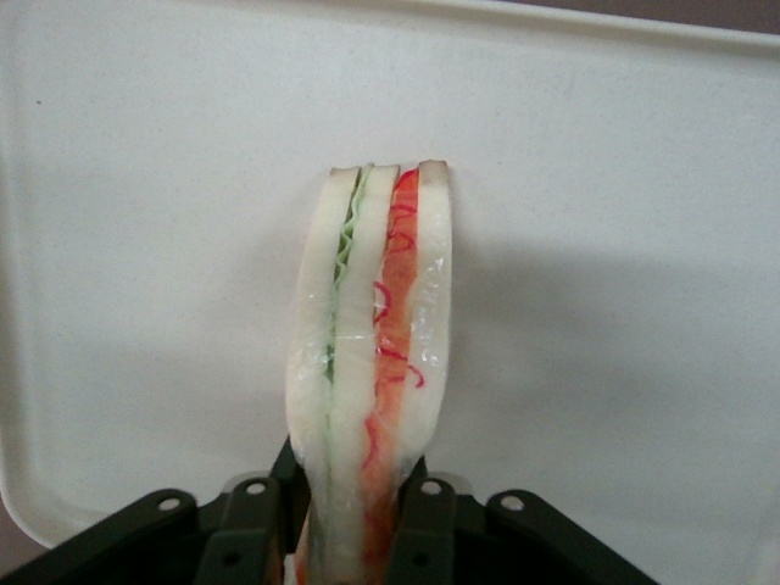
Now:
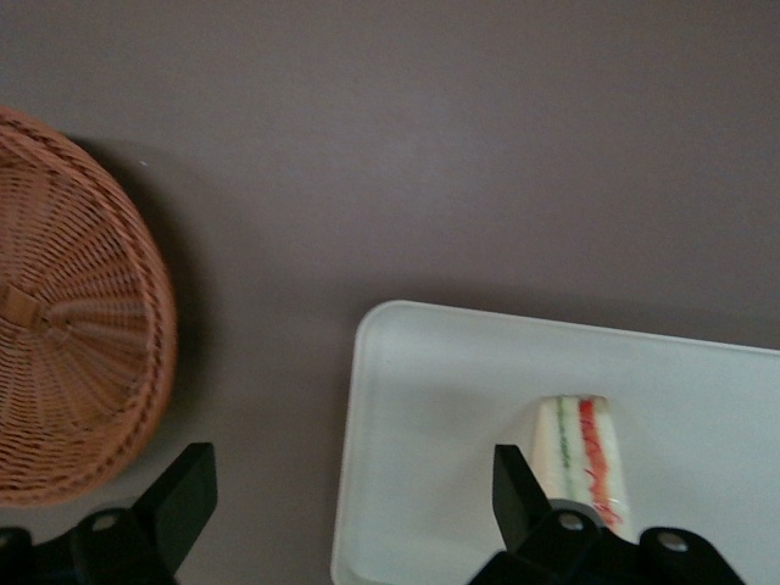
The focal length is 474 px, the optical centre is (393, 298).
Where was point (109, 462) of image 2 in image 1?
out of view
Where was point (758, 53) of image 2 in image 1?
out of view
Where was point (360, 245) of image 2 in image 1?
out of view
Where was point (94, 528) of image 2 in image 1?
on the gripper
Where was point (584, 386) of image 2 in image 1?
[413, 146]
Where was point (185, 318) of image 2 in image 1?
out of view
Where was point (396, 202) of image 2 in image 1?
out of view
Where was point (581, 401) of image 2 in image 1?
[403, 173]
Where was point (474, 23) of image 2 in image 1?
out of view
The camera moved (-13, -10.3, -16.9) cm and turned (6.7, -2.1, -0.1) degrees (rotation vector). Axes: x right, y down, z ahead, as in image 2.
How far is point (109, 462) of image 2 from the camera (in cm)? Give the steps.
Same point in image 1: out of view, so can't triangulate
Depth by eye ≈ 34.7 cm
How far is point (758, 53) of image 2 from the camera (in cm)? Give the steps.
Same point in image 1: out of view, so can't triangulate
Depth by eye ≈ 31.4 cm
